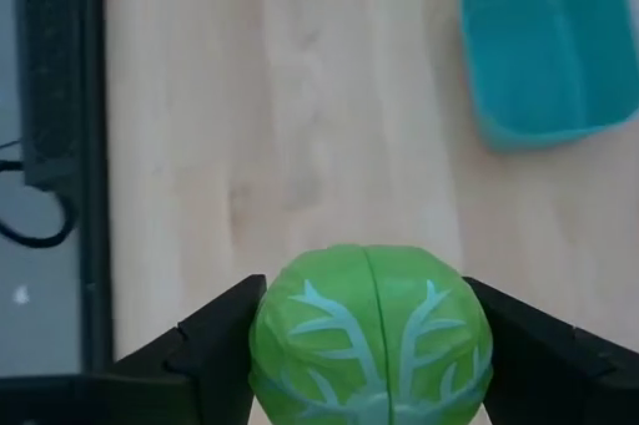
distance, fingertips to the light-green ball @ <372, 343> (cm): 3.9
